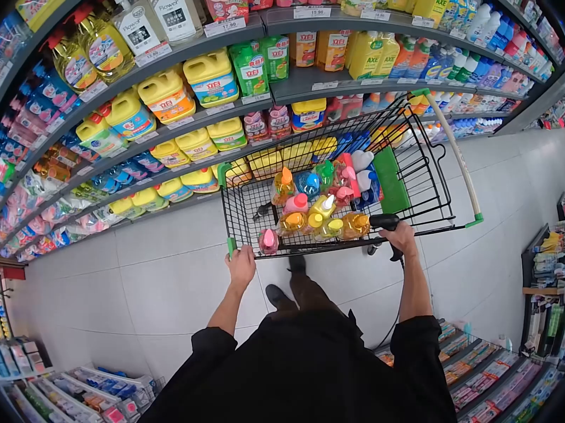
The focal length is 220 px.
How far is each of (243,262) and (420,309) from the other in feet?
1.593

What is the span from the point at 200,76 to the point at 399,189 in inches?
32.16

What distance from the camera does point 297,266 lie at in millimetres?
1413

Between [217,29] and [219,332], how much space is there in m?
0.717

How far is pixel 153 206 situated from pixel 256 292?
0.912m

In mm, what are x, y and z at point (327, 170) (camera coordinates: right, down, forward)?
(177, -162, 829)

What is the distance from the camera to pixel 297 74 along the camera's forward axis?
77.2cm

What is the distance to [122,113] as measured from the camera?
546 millimetres

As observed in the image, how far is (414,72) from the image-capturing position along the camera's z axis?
0.676 metres

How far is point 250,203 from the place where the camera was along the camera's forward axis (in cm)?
101.6

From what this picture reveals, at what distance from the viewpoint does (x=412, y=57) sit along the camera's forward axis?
588 millimetres

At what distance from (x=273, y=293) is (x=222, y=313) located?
928 mm

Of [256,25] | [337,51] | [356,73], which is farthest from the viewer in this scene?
[356,73]

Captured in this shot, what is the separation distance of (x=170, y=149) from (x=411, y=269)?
1.013m

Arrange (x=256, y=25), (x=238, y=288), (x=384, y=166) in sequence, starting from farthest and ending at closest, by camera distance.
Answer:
(x=384, y=166), (x=238, y=288), (x=256, y=25)

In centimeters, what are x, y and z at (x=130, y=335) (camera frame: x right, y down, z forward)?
(-133.8, 109.9, 133.1)

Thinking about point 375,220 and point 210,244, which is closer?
point 375,220

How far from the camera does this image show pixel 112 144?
627mm

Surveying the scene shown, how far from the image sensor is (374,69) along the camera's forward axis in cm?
64.4

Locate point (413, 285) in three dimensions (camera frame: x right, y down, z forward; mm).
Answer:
(300, 172, 413)

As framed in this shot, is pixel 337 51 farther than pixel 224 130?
No

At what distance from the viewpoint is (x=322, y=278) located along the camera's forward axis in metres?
1.503
